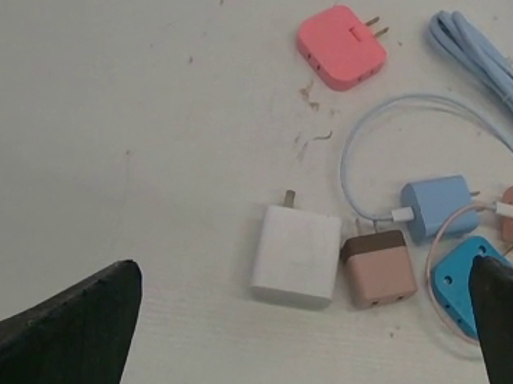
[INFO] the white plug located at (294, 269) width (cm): 5.2
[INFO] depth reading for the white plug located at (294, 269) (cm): 35.5
